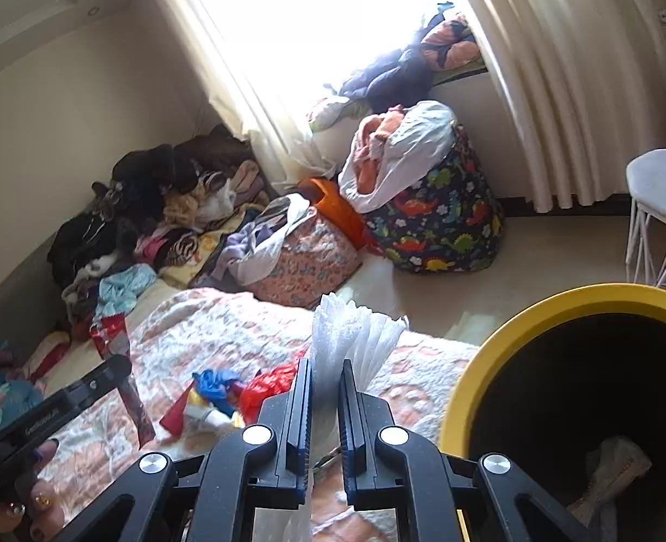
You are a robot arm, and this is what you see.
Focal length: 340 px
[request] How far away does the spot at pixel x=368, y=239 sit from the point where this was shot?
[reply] It's roughly 170.0 centimetres from the lens.
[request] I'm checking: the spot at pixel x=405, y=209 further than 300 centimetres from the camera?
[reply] no
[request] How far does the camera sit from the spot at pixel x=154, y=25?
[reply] Somewhere near 190.5 centimetres.
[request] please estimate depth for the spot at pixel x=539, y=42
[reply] 70.1 centimetres, roughly.
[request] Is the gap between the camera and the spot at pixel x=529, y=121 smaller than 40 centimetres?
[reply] no
